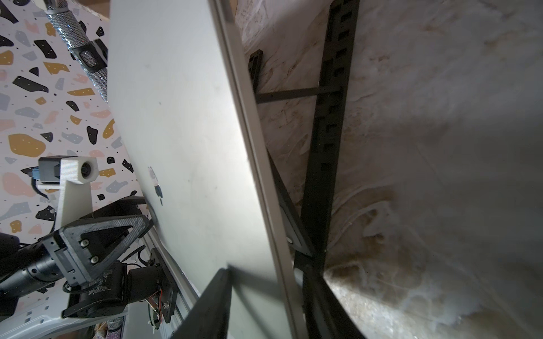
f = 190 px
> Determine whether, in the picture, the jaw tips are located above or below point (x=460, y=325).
In the picture, the jaw tips are above point (x=460, y=325).
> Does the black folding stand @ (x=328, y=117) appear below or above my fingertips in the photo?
In the photo, the black folding stand @ (x=328, y=117) is above the fingertips.
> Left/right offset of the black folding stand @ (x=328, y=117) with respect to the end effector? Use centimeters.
It comes to 5 cm to the right.
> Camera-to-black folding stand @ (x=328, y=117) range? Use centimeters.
Somewhere near 18 cm.
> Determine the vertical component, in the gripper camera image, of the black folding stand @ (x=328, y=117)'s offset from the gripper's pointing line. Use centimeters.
Target offset 5 cm up.
